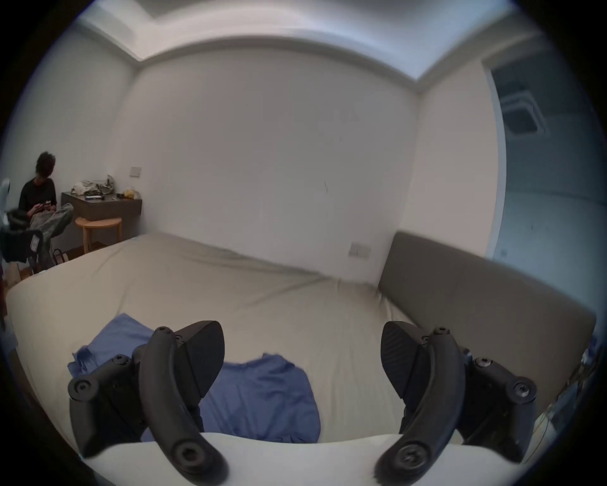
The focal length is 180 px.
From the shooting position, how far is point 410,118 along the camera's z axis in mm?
1150

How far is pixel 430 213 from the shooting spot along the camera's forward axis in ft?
3.300

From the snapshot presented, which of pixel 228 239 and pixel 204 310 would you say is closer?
pixel 204 310

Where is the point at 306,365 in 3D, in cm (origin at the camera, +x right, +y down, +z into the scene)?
(1.0, 40.3, 50.2)

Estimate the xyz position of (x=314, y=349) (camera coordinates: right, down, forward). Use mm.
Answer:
(40, 393, 592)

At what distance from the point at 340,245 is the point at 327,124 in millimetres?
941

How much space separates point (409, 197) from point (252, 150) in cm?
129.1

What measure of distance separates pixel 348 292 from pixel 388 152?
3.705ft

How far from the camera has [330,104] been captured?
44.19 inches

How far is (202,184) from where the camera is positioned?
1.216 metres

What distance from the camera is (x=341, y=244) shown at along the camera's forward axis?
136.5cm

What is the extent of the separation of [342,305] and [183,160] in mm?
1608

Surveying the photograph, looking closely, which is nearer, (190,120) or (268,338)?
(268,338)

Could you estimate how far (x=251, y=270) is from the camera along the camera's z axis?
1.122 m

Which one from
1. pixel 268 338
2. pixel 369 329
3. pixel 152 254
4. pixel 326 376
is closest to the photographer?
pixel 326 376

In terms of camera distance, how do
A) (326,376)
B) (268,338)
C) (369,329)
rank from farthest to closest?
(369,329) → (268,338) → (326,376)

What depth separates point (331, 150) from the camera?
47.66 inches

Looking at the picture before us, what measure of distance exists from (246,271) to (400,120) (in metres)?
1.710

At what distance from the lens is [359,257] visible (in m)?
1.393

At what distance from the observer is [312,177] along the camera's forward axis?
1.250 metres

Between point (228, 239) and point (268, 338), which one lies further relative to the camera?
point (228, 239)

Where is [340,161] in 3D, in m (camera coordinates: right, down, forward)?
(0.270, -0.610, 1.230)

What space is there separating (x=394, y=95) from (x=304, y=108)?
0.837 m
